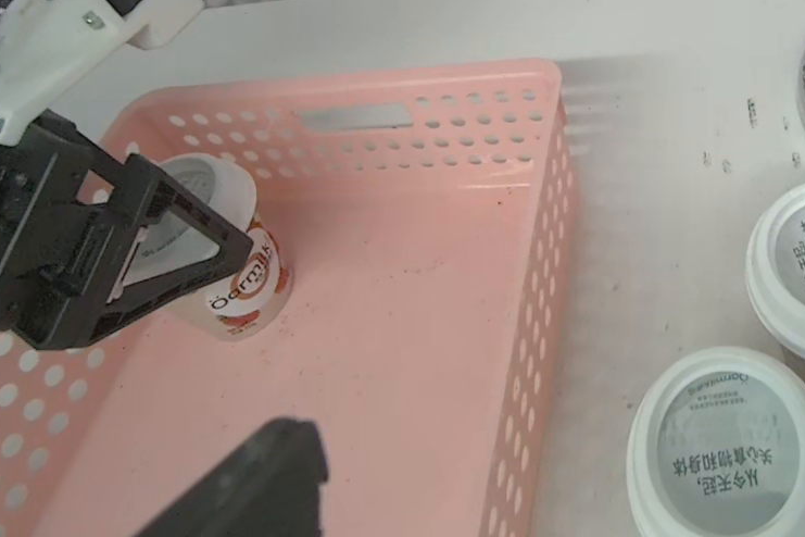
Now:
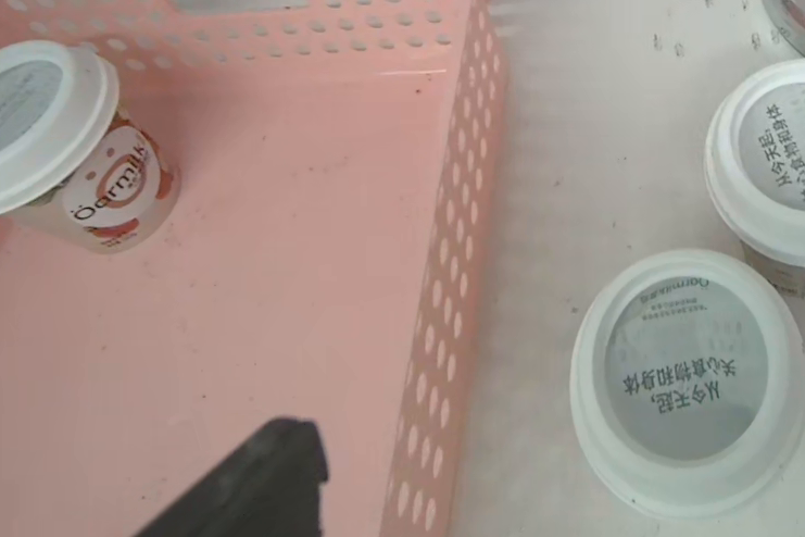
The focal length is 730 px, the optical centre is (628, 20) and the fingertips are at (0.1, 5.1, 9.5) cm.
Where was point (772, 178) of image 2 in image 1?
out of view
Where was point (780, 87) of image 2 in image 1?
out of view
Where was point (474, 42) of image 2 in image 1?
[552, 162]
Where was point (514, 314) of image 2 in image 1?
[580, 412]
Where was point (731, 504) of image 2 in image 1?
out of view
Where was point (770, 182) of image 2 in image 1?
[803, 289]
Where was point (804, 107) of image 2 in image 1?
out of view
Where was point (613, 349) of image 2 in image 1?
[664, 435]
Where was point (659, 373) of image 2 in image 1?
[704, 458]
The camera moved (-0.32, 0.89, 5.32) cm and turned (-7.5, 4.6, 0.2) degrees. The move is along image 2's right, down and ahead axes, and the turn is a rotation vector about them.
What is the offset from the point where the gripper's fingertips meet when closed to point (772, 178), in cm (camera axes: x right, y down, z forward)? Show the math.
In image 1: out of view, so can't triangulate
Estimated depth ~ 25.7 cm
Right of the camera ~ 5.1 cm
Down from the camera ~ 5.2 cm
Offset = (right, down, depth) - fingertips = (5.1, 5.2, 25.7) - (0.1, 5.1, 9.5) = (5.0, 0.1, 16.2) cm
Between the fingers? no
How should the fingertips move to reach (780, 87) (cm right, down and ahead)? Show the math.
In image 1: out of view, so can't triangulate
Estimated depth ~ 27.4 cm
Right of the camera ~ 5.7 cm
Down from the camera ~ 2.3 cm
Offset = (right, down, depth) - fingertips = (5.7, 2.3, 27.4) - (0.1, 5.1, 9.5) = (5.6, -2.8, 17.9) cm
Between the fingers? no
